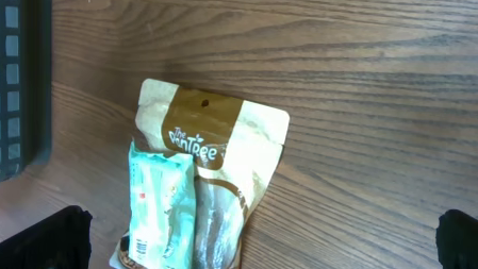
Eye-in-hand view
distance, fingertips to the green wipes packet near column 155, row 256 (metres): 0.271
